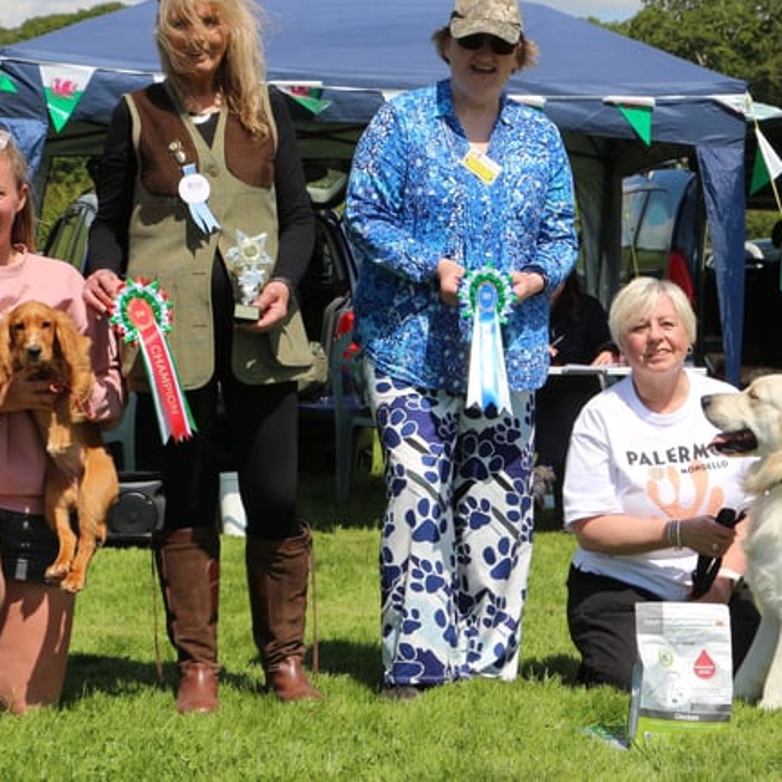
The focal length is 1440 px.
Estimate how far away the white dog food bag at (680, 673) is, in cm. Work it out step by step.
Edges: (679, 603), (679, 732)
True span ≈ 28.9 cm
Span in the image = 732 − 603 = 129 px
Depth = focal length × true span ÷ span in the image = 1440 × 28.9 ÷ 129 = 322.6 cm
